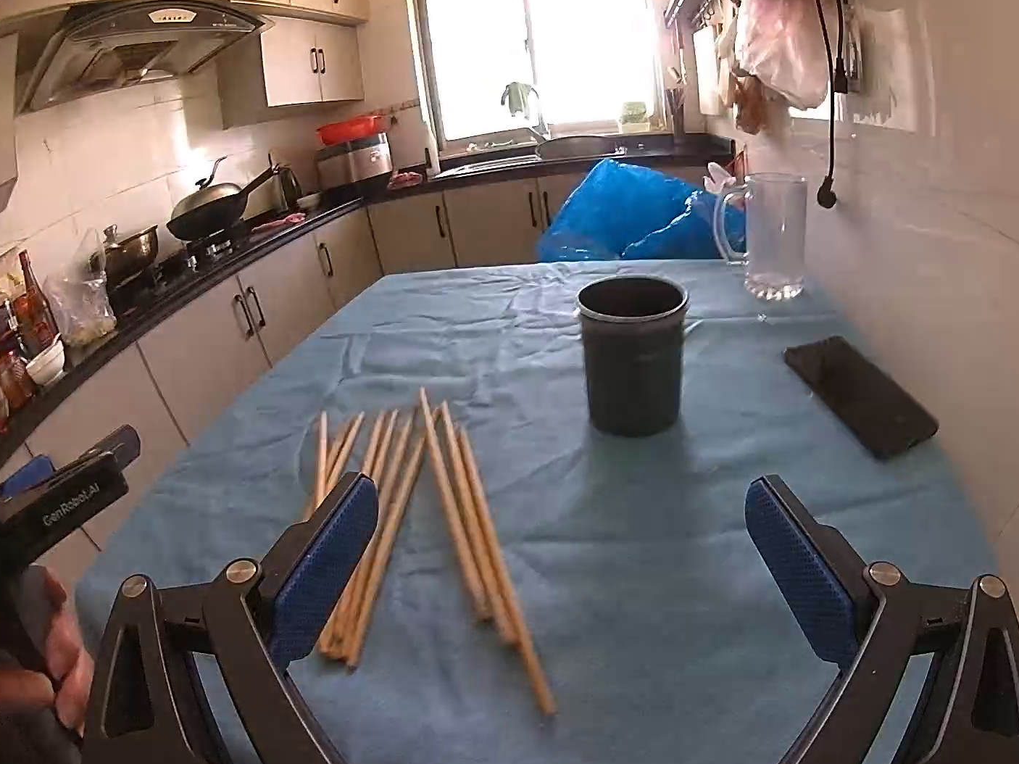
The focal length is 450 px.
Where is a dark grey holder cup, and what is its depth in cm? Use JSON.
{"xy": [640, 354], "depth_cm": 29.3}
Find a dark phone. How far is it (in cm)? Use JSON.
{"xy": [857, 391], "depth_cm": 32.1}
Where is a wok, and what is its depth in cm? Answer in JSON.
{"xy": [209, 211], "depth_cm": 102.0}
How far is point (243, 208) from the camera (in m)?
1.174
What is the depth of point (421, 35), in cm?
179.0
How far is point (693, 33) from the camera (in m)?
1.458
